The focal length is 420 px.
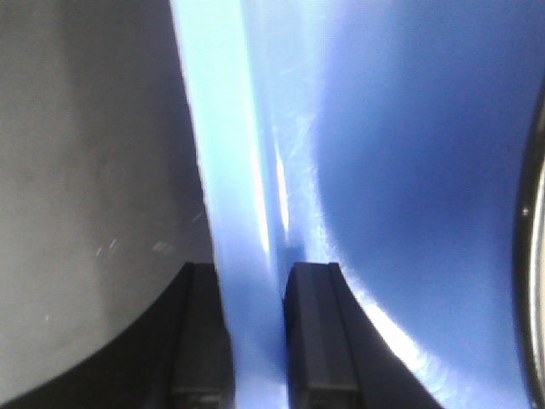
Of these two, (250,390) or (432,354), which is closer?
(250,390)

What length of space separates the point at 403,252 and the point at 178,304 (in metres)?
0.086

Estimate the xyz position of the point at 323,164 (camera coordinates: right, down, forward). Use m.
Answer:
(0.020, -0.008, 0.139)

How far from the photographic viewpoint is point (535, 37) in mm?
127

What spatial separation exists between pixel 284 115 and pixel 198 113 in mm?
45

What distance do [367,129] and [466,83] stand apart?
0.033m

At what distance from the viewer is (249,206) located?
98 millimetres

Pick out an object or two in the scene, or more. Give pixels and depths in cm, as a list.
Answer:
- blue plastic tray (234, 213): 9.7 cm

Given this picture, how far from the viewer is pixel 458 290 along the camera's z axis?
14.3cm

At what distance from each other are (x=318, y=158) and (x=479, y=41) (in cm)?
6.0

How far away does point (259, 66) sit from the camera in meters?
0.130

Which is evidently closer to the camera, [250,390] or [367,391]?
[367,391]

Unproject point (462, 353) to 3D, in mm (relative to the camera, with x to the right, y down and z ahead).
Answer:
(68, 57, 144)

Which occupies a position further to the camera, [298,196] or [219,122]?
[298,196]

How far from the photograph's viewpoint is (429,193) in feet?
0.462

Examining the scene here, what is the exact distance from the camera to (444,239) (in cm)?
14.2

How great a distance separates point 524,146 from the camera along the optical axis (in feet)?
0.435

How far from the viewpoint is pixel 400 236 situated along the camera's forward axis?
0.143 m
